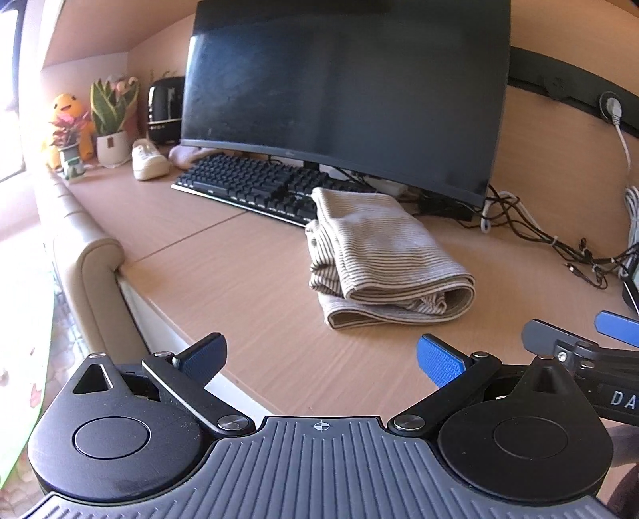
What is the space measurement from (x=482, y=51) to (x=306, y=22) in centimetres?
31.3

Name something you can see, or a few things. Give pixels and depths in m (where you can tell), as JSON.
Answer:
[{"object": "white shoe", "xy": [148, 160], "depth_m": 0.654}, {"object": "yellow toy", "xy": [66, 102]}, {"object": "wooden desk", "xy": [224, 248], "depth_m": 0.389}, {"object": "black keyboard", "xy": [256, 188], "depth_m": 0.508}, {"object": "padded rail", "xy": [92, 260], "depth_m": 0.265}, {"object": "large dark monitor", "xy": [344, 92], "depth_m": 0.424}]

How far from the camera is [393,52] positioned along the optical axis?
35.5 centimetres

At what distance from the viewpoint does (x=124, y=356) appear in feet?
1.12

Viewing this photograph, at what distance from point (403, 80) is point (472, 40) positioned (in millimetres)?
127

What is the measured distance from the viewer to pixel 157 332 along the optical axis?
0.972ft

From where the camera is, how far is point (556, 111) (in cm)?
37.9

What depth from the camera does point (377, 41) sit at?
0.36m

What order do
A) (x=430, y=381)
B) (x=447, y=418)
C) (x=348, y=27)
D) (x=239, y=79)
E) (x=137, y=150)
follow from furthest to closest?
(x=137, y=150) > (x=239, y=79) > (x=348, y=27) > (x=430, y=381) > (x=447, y=418)

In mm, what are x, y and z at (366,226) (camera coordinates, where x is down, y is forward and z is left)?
(-37, 318, -41)

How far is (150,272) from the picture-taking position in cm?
32.0

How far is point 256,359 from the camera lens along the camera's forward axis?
0.784 feet

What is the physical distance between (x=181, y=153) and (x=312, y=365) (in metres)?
0.76

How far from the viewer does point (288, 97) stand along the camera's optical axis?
0.48 m

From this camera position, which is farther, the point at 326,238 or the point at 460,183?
the point at 460,183

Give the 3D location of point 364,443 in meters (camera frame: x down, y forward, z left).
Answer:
(0.038, 0.053, -0.007)

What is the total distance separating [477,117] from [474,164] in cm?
6.9

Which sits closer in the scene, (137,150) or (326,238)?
(326,238)
